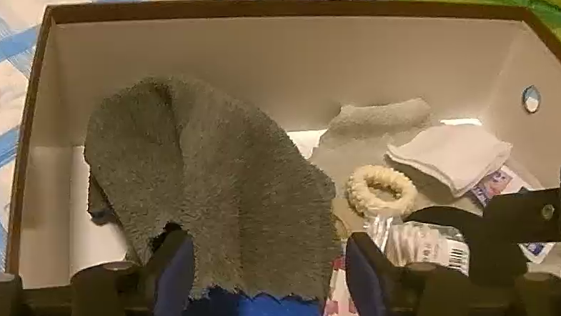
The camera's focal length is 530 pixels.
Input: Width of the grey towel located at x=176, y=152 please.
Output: 0.138 m
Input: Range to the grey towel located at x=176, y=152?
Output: 0.273 m
